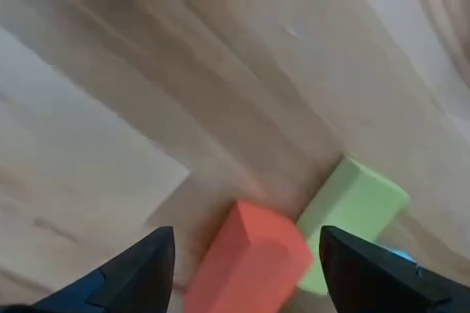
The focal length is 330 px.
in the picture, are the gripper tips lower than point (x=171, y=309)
no
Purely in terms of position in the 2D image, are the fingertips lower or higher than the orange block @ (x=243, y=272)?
higher
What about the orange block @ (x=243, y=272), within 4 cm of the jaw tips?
yes
